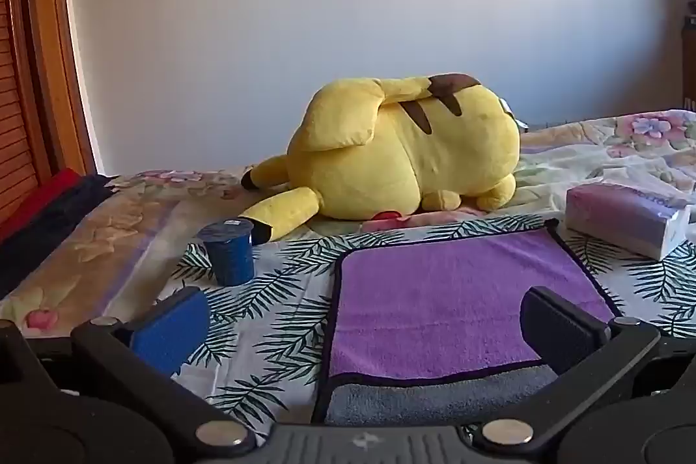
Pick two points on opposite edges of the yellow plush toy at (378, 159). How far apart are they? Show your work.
Physical size ~ 20.5 cm
Opposite edges: (367, 79), (385, 210)
Apparent size = sqrt((385 - 367)**2 + (210 - 79)**2) = 132 px
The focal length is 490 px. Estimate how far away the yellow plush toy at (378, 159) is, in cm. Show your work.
Distance from the camera = focal length * physical size / apparent size = 490 * 20.5 / 132 = 76.1 cm
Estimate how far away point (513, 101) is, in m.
1.722
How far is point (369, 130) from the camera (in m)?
0.712
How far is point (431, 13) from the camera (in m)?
1.626
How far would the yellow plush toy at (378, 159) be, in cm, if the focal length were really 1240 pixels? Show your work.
Distance from the camera = focal length * physical size / apparent size = 1240 * 20.5 / 132 = 192.6 cm
